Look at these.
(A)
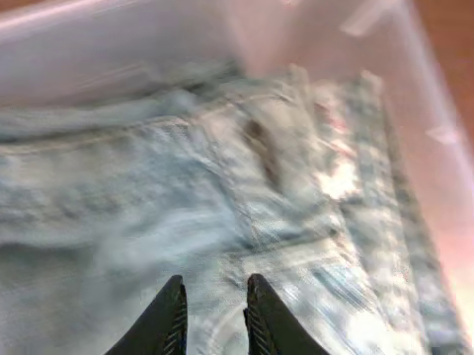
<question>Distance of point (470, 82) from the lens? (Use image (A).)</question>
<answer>27.9 cm</answer>
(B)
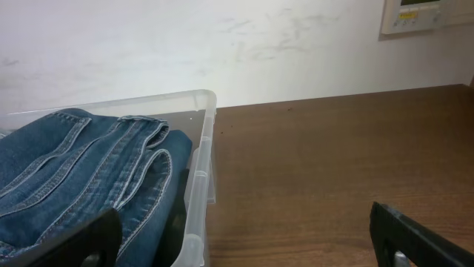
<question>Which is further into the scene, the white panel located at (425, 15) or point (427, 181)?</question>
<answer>The white panel located at (425, 15)</answer>
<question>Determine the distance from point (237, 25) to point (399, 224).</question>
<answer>53.5 cm</answer>
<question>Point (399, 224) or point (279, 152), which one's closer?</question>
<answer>Point (399, 224)</answer>
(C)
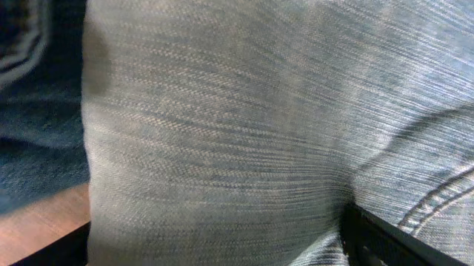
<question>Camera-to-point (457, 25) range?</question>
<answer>7.8 cm</answer>
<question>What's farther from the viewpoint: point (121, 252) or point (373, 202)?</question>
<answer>Point (373, 202)</answer>
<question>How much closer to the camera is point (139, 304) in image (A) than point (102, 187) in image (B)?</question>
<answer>6.0 cm</answer>
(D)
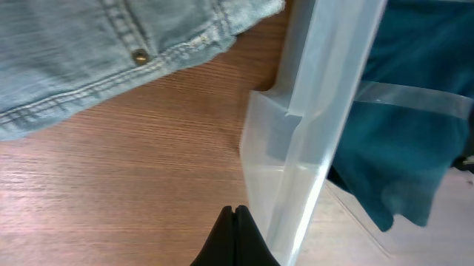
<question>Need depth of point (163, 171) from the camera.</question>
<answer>21.0 cm</answer>
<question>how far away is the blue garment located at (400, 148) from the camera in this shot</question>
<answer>15.2 cm</answer>
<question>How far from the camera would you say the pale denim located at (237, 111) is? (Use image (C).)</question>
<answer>5.7 cm</answer>
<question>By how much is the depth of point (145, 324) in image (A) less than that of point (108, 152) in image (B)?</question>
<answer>18.8 cm</answer>
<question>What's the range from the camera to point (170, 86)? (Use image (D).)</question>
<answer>18.5 cm</answer>
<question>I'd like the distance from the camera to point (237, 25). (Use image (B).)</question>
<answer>53.4 cm</answer>
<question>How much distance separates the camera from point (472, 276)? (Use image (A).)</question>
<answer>26.2 cm</answer>
